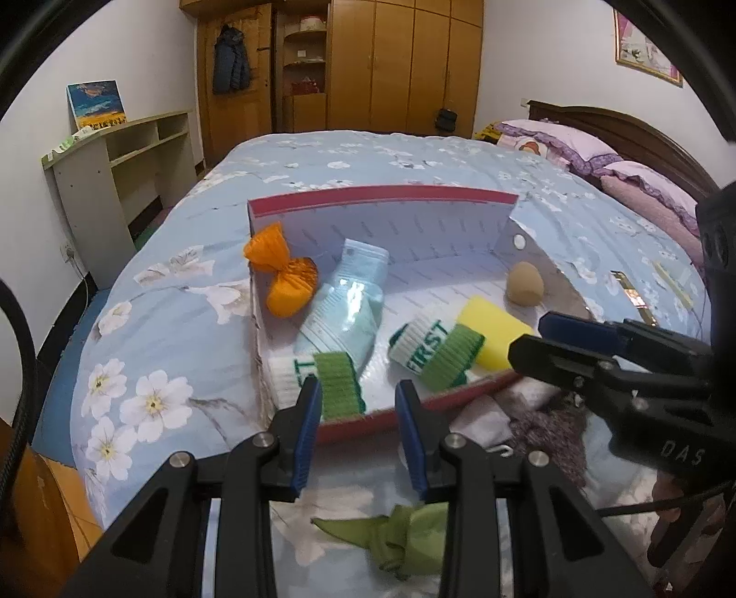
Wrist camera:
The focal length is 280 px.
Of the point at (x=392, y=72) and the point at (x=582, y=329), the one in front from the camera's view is the point at (x=582, y=329).
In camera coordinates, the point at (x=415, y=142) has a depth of 102 cm.
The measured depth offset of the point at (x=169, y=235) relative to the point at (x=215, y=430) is 18 cm.
